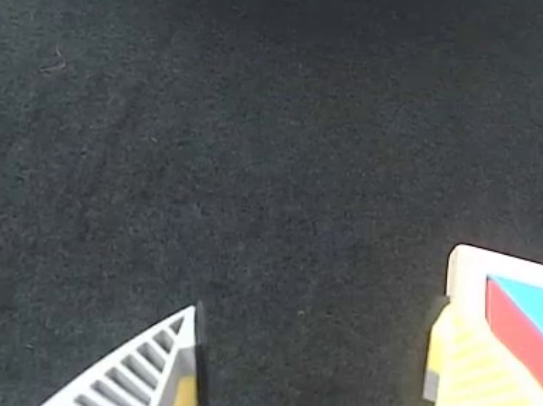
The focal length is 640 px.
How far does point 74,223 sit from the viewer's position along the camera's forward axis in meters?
0.211

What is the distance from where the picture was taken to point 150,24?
0.906 feet

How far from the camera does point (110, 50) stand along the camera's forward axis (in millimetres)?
263

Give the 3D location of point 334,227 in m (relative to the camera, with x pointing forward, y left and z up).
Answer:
(0.229, -0.023, -0.009)

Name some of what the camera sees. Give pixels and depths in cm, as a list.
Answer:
- tray (464,265): 22.0 cm

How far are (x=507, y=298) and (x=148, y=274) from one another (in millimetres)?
117

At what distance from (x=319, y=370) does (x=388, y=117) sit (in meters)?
0.116

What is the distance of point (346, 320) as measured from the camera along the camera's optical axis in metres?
0.209

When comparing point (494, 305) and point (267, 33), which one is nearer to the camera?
point (494, 305)

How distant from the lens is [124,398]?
0.334 feet

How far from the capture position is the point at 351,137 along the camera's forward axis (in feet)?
0.841

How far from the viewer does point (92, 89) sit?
9.78 inches

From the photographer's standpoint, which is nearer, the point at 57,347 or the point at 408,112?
the point at 57,347

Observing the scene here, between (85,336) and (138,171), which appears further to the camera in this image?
(138,171)

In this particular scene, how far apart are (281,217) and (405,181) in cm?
5.3

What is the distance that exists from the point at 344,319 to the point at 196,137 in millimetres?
88

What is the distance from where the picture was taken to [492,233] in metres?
0.240

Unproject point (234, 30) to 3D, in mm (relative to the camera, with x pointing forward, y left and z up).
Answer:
(282, 16, 76)
